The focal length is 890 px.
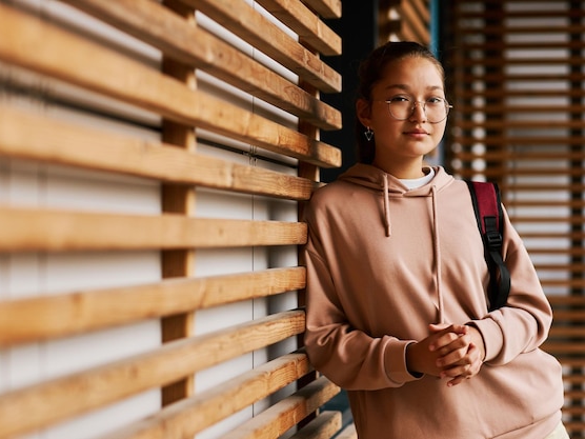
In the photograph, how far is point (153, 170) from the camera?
3.79 feet

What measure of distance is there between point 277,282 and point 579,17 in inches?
160

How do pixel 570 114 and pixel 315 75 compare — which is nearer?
pixel 315 75

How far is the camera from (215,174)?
4.59 ft

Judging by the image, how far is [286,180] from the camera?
1.90 metres

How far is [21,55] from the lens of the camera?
85cm

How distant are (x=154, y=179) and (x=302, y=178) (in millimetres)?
941

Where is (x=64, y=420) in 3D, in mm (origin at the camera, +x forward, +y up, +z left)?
(1008, -227, 257)

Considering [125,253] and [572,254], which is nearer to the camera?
[125,253]

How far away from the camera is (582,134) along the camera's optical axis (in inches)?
207

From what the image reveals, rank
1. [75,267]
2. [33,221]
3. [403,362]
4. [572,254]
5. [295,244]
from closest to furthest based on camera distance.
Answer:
[33,221], [75,267], [403,362], [295,244], [572,254]

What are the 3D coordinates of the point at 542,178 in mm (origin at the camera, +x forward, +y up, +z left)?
(5312, 246, -1497)

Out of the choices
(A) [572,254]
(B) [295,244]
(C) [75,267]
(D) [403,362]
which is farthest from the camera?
(A) [572,254]

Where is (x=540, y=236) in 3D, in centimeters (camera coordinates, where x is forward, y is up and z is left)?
(519, -10, -145)

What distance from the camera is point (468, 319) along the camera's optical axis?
1989mm

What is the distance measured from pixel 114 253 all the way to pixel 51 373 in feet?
0.73

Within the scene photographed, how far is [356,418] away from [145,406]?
2.99 feet

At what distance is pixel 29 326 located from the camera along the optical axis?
87 cm

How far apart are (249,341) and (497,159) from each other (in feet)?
12.5

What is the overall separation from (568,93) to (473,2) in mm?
769

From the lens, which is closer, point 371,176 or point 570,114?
point 371,176

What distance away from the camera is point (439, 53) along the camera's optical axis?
7.81 feet

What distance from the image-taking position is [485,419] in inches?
76.7
